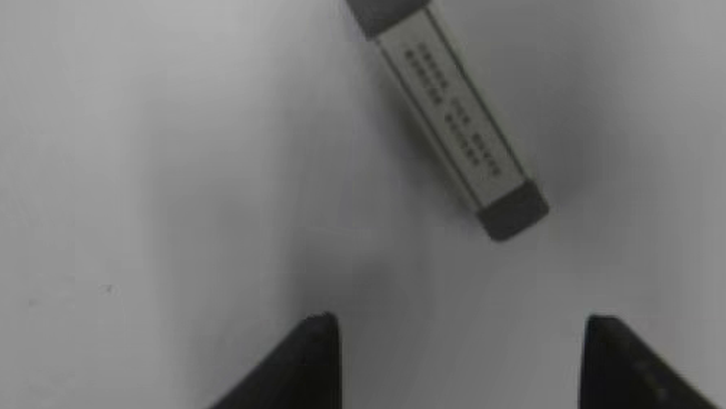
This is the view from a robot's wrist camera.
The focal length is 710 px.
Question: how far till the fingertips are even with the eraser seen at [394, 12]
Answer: 1.7 in

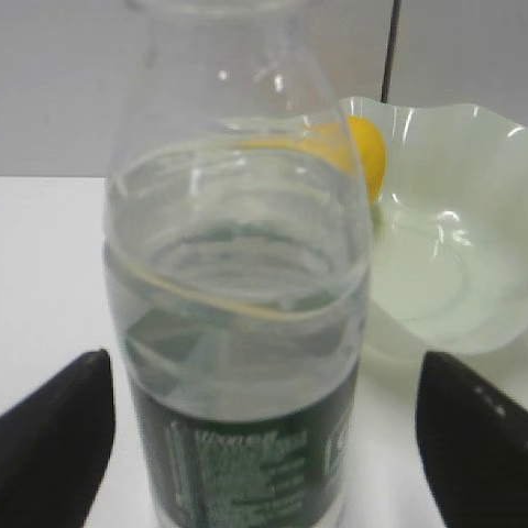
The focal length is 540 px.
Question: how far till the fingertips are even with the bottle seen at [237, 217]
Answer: 6.7 in

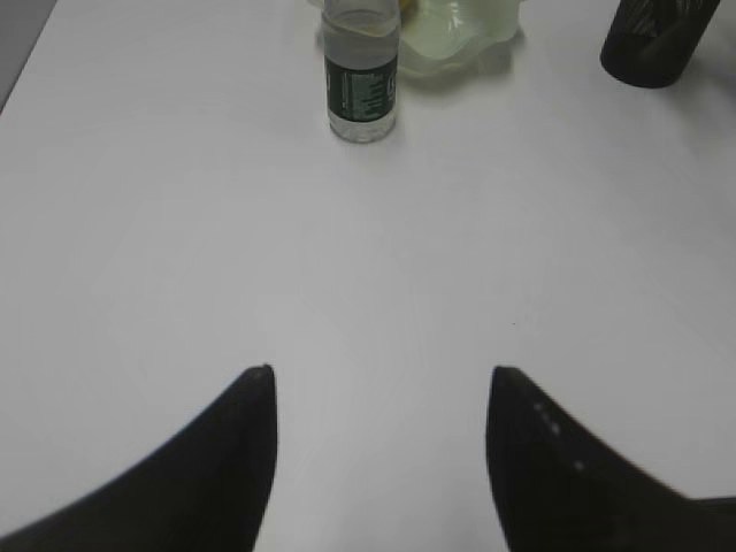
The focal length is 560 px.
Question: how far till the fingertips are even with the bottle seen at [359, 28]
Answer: 13.4 in

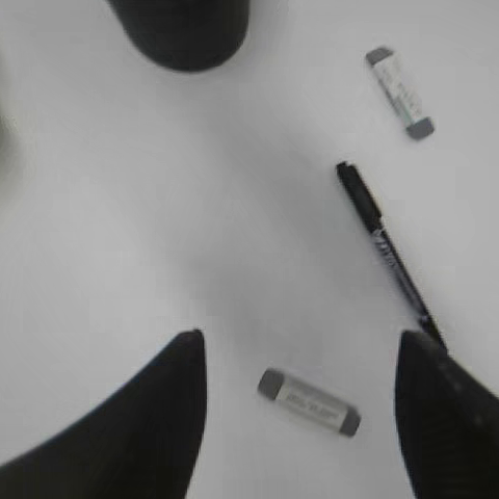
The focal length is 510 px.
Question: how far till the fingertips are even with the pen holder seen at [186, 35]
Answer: 7.0 in

